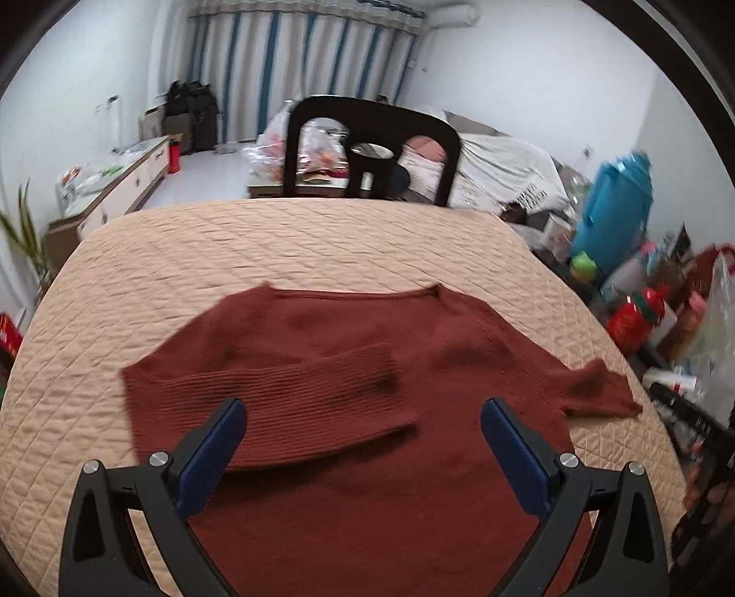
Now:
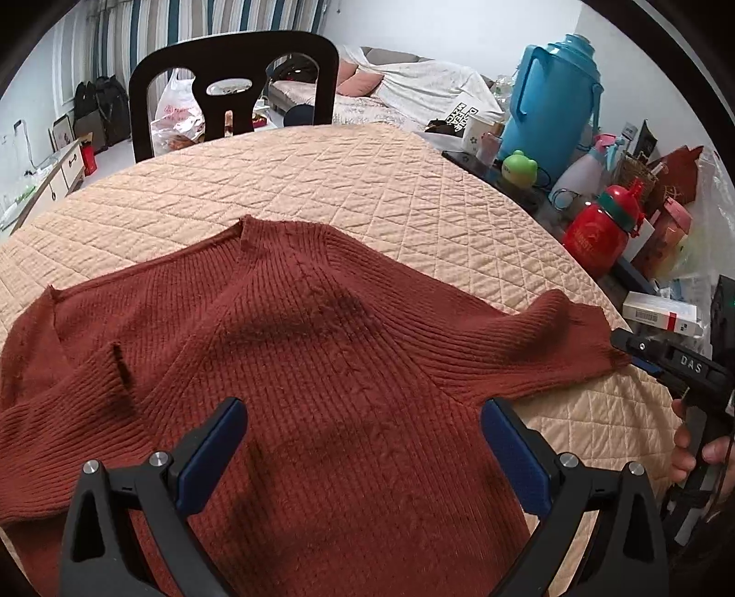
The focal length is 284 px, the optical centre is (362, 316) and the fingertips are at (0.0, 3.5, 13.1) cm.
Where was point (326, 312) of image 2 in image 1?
[495, 352]
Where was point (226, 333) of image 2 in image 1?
[446, 353]
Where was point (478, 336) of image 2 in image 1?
[559, 378]
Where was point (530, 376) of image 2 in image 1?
[581, 405]
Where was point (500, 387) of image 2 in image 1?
[568, 405]
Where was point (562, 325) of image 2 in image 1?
[601, 381]
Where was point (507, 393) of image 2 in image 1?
[571, 409]
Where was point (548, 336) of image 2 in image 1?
[593, 385]
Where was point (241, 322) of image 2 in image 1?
[454, 349]
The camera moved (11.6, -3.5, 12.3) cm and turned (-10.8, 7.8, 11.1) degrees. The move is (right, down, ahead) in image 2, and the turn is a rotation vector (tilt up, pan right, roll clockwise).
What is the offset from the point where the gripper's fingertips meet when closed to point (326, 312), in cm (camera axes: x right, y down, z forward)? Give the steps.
Same point in image 1: (495, 352)
Lens distortion: too large to triangulate
Estimated depth: about 15.4 cm
Right of the camera = (x - centre x) * depth / focal length = (326 - 362) * 15.4 / 284 = -2.0 cm
Down from the camera = (y - centre y) * depth / focal length = (312 - 316) * 15.4 / 284 = -0.2 cm
Offset = (right, down, depth) - fingertips = (-2.0, -0.2, 15.4) - (0.0, 3.5, 13.1) = (-2.0, -3.7, 2.3) cm
Between the fingers? no
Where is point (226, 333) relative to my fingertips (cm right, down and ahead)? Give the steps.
Same point in image 1: (446, 353)
Lens distortion: too large to triangulate
Estimated depth: about 13.6 cm
Right of the camera: about -7.1 cm
Down from the camera: about 0.9 cm
Offset = (right, down, depth) - fingertips = (-7.1, 0.9, 13.6) - (0.0, 3.5, 13.1) = (-7.1, -2.6, 0.5) cm
Between the fingers? no
